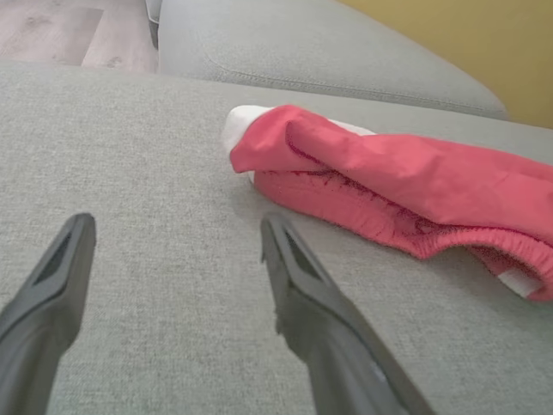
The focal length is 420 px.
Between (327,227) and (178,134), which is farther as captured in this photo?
(178,134)

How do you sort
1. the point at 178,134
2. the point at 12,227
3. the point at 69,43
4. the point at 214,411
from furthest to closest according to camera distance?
the point at 69,43 → the point at 178,134 → the point at 12,227 → the point at 214,411

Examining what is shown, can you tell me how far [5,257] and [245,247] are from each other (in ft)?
0.38

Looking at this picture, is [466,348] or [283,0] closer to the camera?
[466,348]

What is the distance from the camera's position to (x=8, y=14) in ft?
5.34

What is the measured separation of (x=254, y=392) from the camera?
16.5cm

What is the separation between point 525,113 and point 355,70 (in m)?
0.34

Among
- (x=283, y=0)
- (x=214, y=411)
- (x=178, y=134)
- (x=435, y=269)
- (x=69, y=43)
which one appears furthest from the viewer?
(x=69, y=43)

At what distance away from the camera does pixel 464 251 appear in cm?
27.2

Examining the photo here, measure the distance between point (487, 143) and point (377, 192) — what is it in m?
0.24

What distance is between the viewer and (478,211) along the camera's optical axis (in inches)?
9.57

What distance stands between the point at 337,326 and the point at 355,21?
1.02 metres

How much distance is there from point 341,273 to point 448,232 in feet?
0.21

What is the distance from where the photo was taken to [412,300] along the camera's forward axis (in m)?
0.23

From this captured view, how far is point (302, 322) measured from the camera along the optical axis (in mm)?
86

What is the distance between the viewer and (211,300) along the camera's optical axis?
188 millimetres

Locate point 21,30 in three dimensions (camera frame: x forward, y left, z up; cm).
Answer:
(150.3, 102.7, 73.0)

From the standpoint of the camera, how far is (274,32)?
74.5 centimetres

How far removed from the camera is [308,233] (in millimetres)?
243

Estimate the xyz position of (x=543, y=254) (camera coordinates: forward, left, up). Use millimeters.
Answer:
(234, -126, -22)

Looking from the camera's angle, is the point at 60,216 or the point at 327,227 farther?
the point at 327,227

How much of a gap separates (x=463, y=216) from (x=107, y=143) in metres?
0.21

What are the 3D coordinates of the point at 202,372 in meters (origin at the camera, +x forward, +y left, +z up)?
(0.162, 0.029, -0.064)
